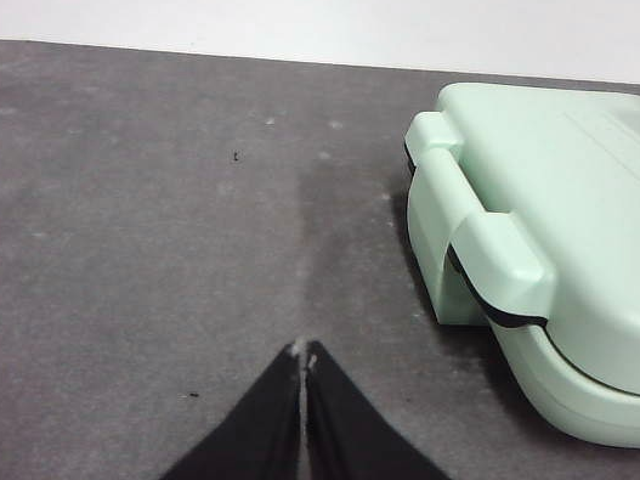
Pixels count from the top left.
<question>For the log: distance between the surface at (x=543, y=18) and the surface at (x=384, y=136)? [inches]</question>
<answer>~12.9 in</answer>
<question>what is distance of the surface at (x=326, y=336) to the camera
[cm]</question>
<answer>~29.4 cm</answer>
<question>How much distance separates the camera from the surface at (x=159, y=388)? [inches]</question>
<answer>~10.0 in</answer>
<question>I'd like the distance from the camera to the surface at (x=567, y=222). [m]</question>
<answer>~0.240 m</answer>
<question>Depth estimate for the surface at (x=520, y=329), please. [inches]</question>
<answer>~9.4 in</answer>
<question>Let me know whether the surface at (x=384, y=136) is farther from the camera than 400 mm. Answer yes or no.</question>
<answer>Yes</answer>
